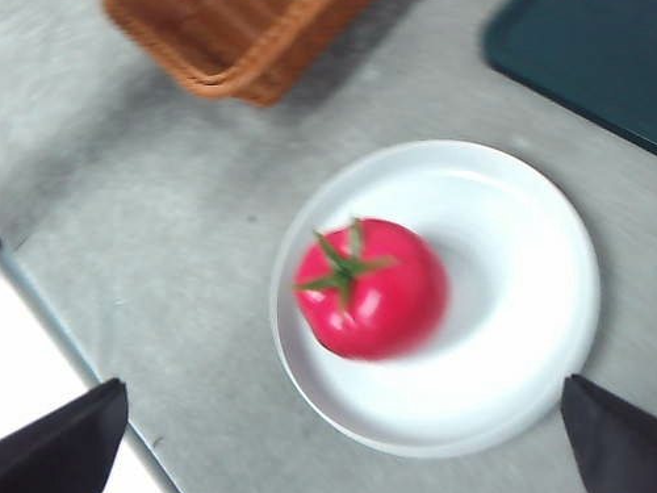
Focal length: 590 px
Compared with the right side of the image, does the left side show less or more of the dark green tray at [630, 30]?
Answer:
less
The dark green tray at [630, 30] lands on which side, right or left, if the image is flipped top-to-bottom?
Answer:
right
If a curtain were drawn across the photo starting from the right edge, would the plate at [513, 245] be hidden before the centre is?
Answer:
yes
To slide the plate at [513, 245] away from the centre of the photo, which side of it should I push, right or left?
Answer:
left
